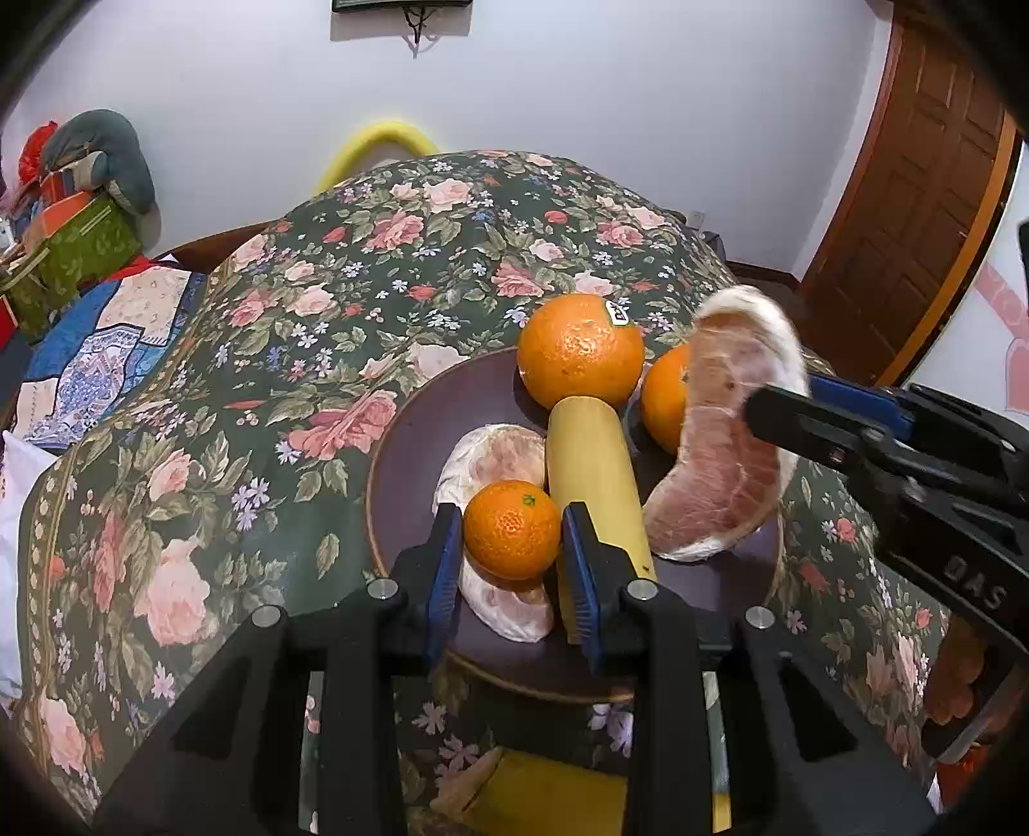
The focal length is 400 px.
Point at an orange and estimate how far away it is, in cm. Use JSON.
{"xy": [573, 349], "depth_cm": 18.2}
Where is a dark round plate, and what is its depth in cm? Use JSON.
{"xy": [483, 390], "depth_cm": 20.9}
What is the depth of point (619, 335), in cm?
18.4
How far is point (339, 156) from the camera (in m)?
0.959
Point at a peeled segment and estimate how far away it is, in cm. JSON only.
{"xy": [727, 480], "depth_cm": 12.6}
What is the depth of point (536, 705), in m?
0.118
